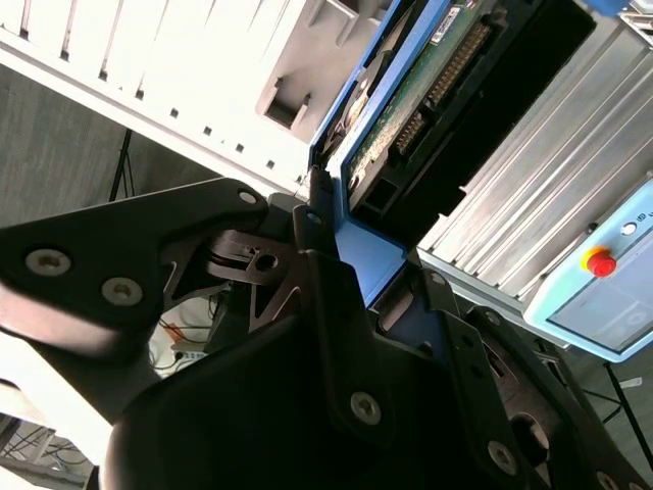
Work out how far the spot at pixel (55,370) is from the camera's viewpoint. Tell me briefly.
The camera is 6.3 cm from the spot at pixel (55,370).
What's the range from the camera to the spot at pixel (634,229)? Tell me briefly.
Maybe 46.9 cm.
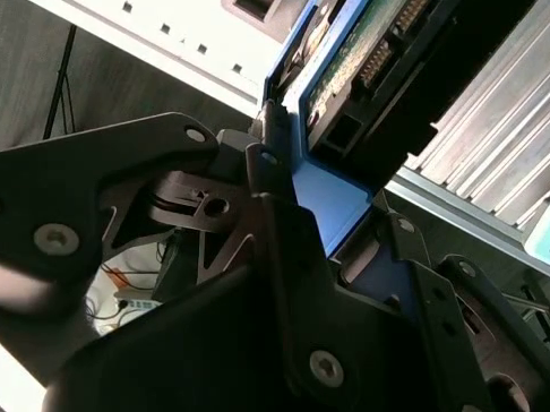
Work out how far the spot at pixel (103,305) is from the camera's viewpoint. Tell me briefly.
The camera is 158.7 cm from the spot at pixel (103,305).
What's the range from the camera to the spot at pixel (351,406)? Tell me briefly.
Maybe 6.4 cm.
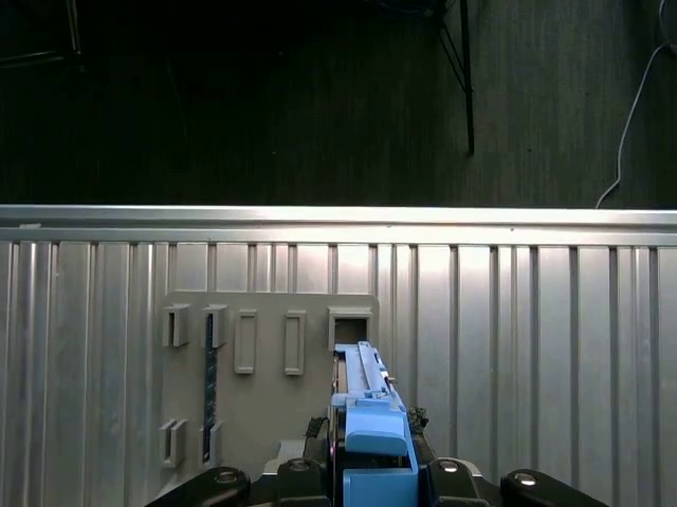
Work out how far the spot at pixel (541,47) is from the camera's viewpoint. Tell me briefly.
The camera is 119.2 cm from the spot at pixel (541,47).
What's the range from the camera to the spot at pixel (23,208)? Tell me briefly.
Maybe 40.7 cm.
